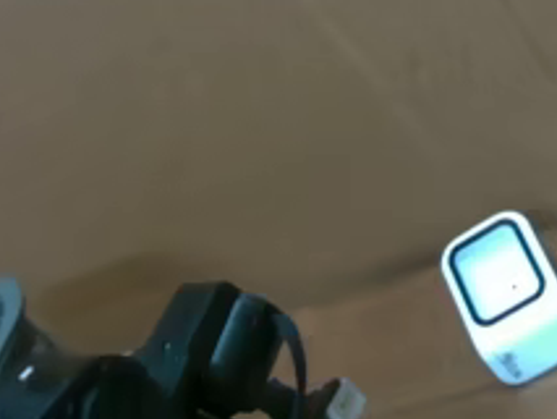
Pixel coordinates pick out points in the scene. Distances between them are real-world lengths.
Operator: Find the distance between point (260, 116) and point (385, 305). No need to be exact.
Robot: 25 centimetres
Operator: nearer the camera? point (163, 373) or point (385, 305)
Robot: point (163, 373)
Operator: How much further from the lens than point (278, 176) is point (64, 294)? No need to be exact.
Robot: 25 centimetres
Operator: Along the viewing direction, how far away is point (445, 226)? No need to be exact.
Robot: 85 centimetres
